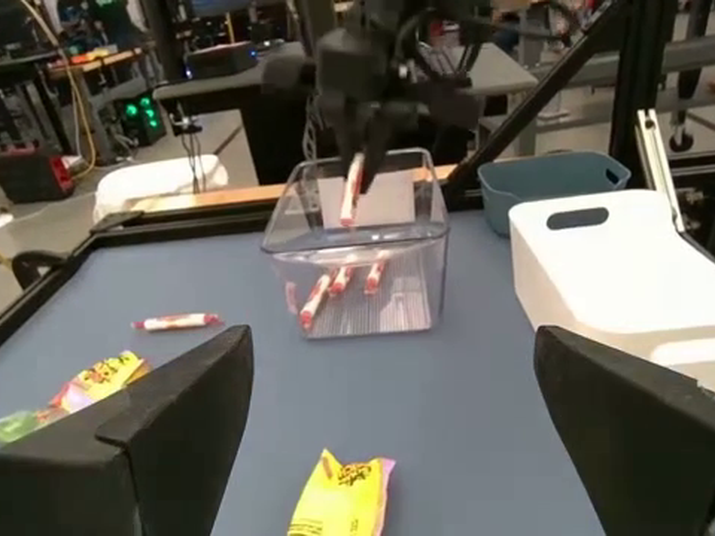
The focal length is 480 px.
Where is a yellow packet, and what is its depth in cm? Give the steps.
Location: (341, 505)
Opposite edges: (302, 492), (385, 503)
Size in the image = √((385 − 302)² + (503 − 492)²) = 84 px
Actual size ≈ 4.8 cm
Depth = focal length × actual size / size in the image = 480 × 4.8 / 84 = 27.4 cm
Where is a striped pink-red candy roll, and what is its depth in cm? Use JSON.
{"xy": [315, 300], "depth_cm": 41.1}
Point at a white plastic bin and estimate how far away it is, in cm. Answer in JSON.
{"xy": [617, 282], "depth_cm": 45.0}
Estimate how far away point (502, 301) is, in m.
0.46
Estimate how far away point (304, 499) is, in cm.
27.7
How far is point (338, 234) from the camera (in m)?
0.60
